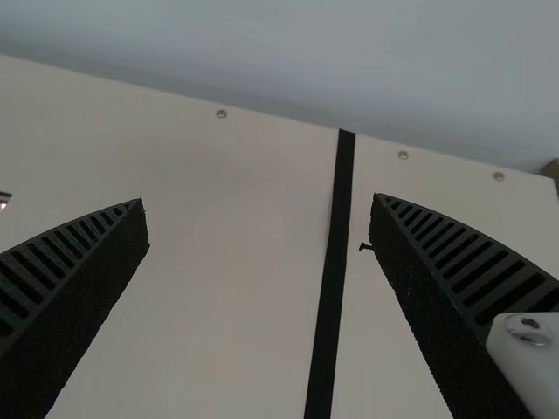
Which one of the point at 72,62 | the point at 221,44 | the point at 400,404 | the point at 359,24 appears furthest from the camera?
the point at 72,62

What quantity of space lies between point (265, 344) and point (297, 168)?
215mm

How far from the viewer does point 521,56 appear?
393 mm

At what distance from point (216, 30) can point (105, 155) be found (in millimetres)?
210

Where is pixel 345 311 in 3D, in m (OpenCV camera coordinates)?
(0.069, 0.108, 0.361)

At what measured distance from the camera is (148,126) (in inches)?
17.52

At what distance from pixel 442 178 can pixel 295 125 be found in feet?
0.696

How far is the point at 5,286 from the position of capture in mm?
74

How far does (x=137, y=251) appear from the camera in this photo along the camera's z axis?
116 millimetres

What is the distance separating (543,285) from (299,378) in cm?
29.6

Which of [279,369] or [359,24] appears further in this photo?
[359,24]

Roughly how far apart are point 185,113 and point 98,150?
120 millimetres

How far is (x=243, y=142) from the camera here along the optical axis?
0.450 metres

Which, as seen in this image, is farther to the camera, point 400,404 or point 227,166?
point 227,166

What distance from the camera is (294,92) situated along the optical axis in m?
0.487

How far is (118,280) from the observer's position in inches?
4.03

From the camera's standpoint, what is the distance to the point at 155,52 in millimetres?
477

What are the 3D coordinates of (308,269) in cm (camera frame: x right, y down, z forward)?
(3.1, 6.6, 37.9)

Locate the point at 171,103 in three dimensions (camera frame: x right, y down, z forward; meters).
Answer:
(-0.149, -0.145, 0.469)

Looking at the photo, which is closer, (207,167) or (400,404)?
(400,404)

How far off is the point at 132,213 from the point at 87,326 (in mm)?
39

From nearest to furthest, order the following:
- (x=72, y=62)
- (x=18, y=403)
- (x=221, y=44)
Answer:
1. (x=18, y=403)
2. (x=221, y=44)
3. (x=72, y=62)

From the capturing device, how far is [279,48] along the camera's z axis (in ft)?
1.440
